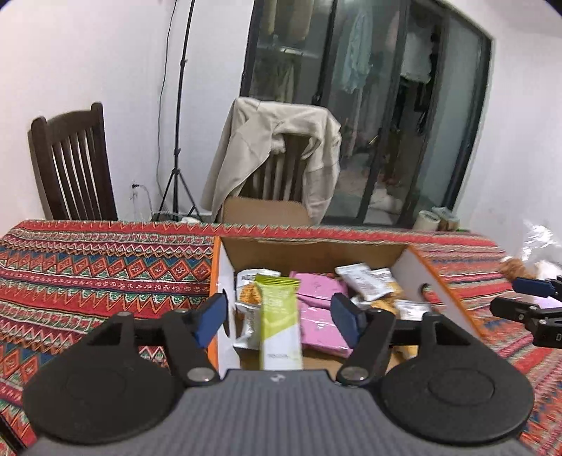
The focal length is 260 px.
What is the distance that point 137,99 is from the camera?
1041mm

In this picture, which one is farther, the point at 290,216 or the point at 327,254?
the point at 290,216

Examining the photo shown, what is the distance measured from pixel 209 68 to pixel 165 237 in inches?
54.11

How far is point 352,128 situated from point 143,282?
2.264 m

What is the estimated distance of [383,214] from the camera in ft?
8.414

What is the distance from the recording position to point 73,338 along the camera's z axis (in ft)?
0.757

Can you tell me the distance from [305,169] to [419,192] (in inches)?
68.12

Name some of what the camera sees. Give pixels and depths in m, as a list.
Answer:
- tall green-and-white packet (279, 319): 0.275 m
- desk (88, 267): 0.345 m
- light stand (176, 151): 1.495 m
- open cardboard box (316, 251): 0.399 m

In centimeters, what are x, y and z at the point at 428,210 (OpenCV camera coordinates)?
(155.2, -24.0, 240.7)

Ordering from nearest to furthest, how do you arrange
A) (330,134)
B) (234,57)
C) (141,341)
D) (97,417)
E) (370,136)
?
1. (97,417)
2. (141,341)
3. (330,134)
4. (234,57)
5. (370,136)

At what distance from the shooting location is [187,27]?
109.7cm

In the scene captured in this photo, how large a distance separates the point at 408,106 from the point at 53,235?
3085mm

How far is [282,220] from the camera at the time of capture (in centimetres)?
107.5

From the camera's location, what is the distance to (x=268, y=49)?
154.2 cm

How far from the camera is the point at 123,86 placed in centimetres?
86.6

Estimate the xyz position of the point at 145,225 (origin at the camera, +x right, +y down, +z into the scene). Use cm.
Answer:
(-26.6, -1.7, 47.5)

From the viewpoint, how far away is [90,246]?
15.35 inches

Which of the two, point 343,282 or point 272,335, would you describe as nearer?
point 272,335
